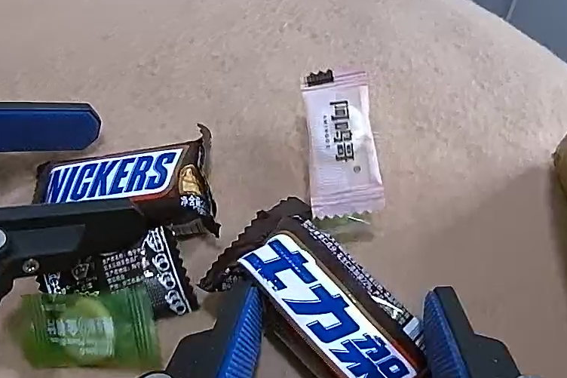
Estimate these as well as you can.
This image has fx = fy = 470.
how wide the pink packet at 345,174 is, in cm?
2.0 cm, roughly.
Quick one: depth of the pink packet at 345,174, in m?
Maybe 0.142 m.
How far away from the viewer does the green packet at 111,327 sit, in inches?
Its depth is about 4.8 in.
